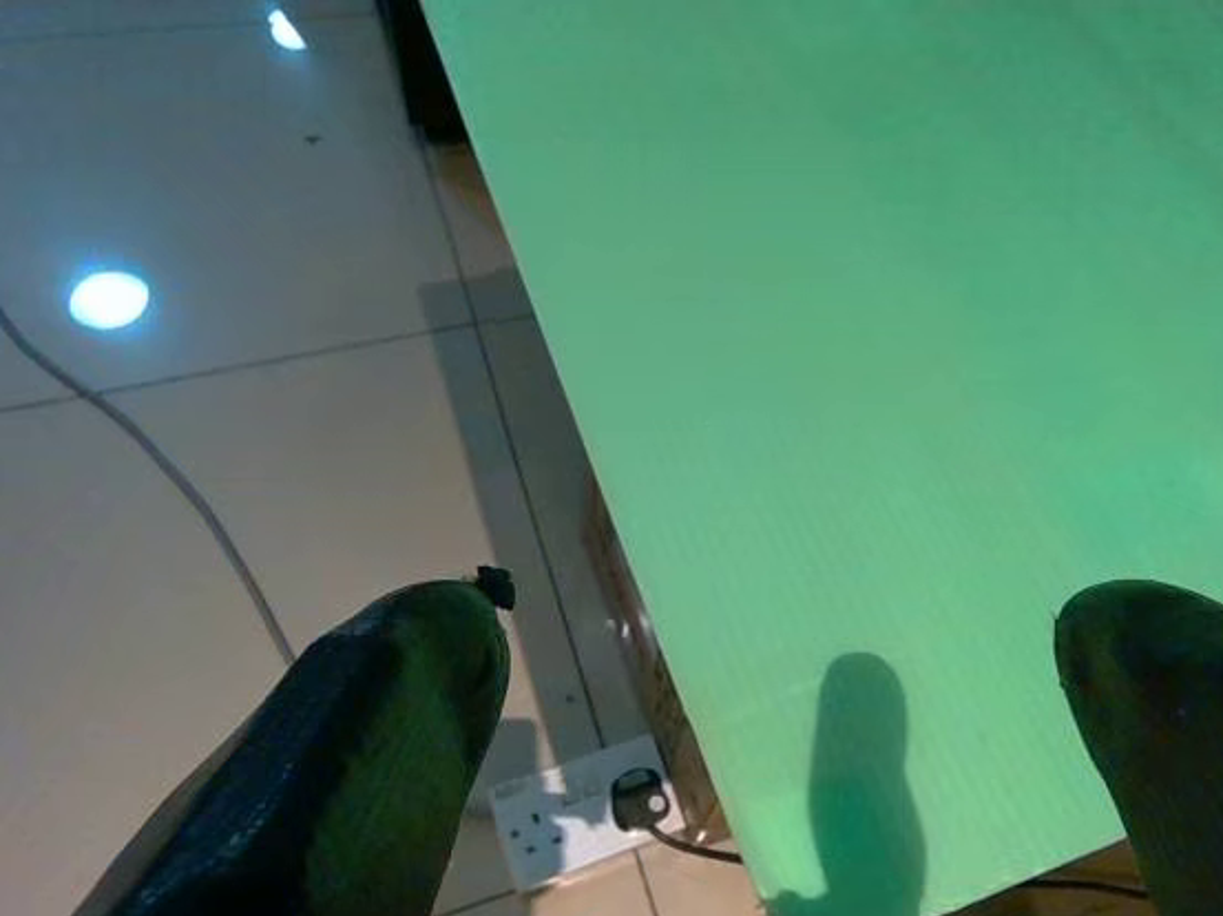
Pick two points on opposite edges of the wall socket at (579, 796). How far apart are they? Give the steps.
Real size: about 7.9 cm
Endpoints: (568, 762), (601, 859)
Size in pixels = sqrt((601 - 568)^2 + (859 - 762)^2) = 102 px
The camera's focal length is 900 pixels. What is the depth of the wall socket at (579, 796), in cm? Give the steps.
Depth = focal length * real size / size in pixels = 900 * 7.9 / 102 = 69.7 cm
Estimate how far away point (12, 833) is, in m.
0.65
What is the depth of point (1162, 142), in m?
0.29
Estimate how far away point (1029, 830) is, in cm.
16.5
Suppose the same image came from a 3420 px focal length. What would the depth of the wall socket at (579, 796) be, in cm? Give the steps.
Depth = focal length * real size / size in pixels = 3420 * 7.9 / 102 = 264.9 cm
